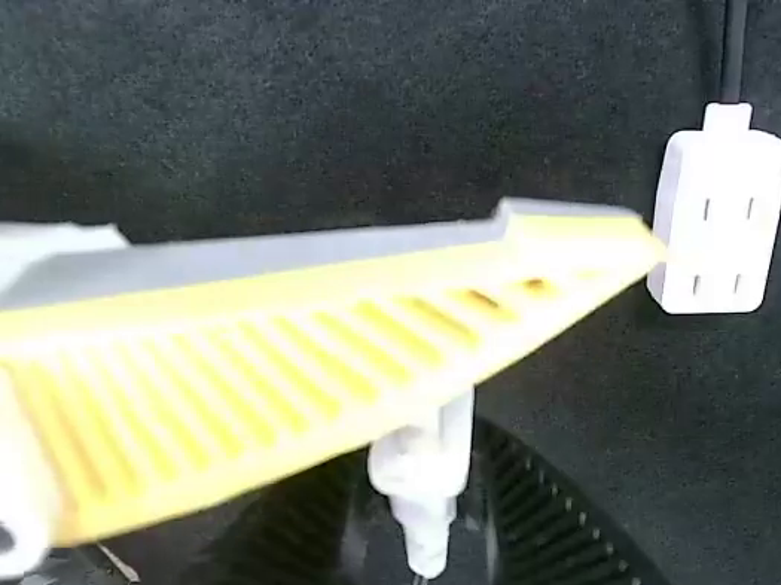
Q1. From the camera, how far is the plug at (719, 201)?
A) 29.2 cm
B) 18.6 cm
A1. B

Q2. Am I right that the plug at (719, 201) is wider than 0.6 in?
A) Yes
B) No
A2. A

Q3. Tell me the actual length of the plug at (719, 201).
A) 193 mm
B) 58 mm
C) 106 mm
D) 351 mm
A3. B

